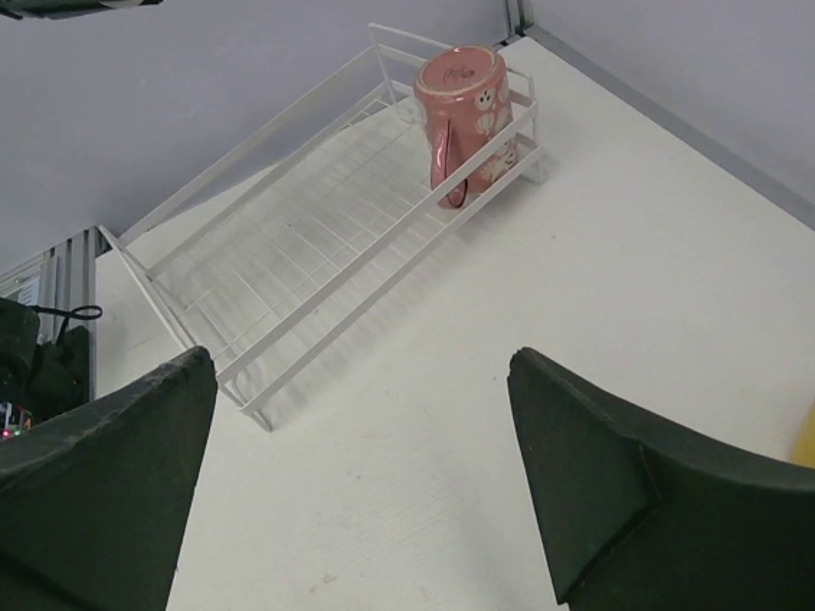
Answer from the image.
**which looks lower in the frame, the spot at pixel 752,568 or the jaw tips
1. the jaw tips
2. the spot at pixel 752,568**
2

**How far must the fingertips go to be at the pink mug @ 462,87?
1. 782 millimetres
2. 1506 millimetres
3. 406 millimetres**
3

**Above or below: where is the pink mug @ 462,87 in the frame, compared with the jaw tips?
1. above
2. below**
1

